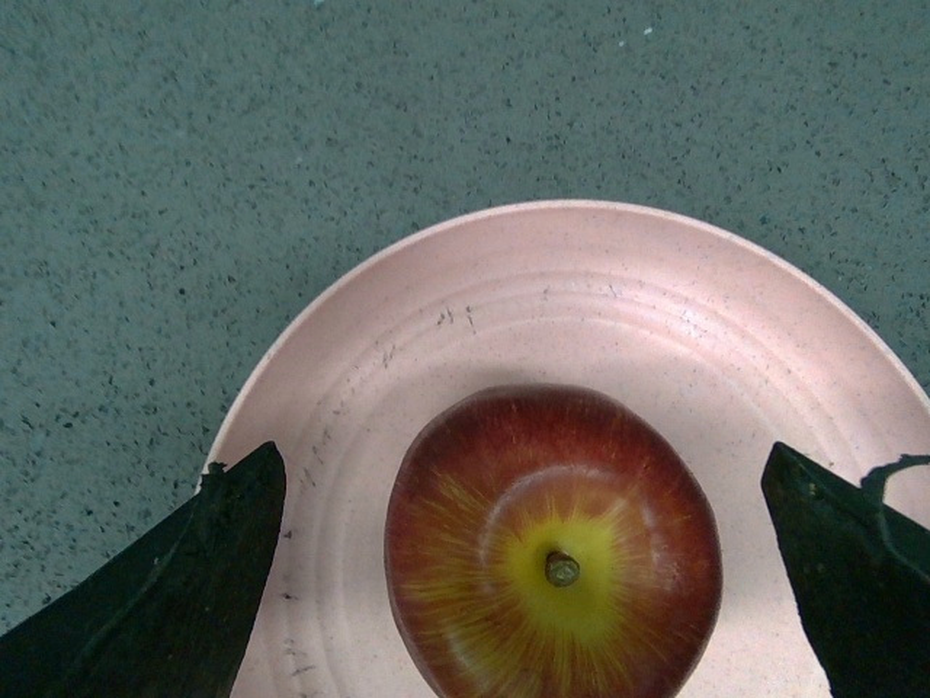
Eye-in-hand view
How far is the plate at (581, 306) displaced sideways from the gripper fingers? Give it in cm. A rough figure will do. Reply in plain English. I need to move sideways to line up with the plate at (581, 306), and the move is 3cm to the right.
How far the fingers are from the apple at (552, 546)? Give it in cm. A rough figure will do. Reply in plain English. Distance from the fingertips to the apple at (552, 546): 2cm.
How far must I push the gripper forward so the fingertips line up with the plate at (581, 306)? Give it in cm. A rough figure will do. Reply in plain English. The approach-axis offset between the TCP and the plate at (581, 306) is 10cm.
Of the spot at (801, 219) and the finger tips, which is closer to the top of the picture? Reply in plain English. The spot at (801, 219) is closer to the top edge than the finger tips.
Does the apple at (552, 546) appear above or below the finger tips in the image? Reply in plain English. In the image, the apple at (552, 546) is below the finger tips.
